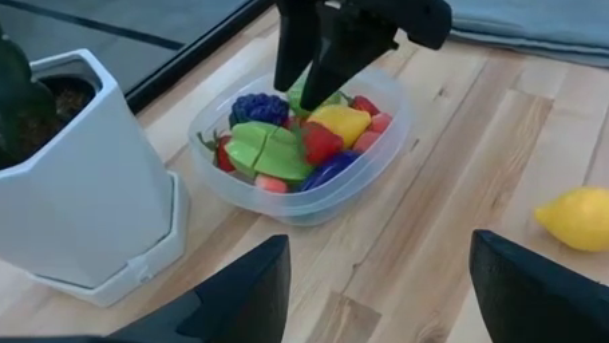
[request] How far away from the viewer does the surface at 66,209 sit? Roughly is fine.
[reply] 0.27 meters
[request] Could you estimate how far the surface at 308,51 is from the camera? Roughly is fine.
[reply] 0.35 meters
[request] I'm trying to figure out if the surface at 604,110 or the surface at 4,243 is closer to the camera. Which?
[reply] the surface at 4,243
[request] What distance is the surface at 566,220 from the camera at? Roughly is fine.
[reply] 0.27 meters
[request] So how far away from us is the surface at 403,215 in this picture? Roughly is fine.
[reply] 0.34 meters
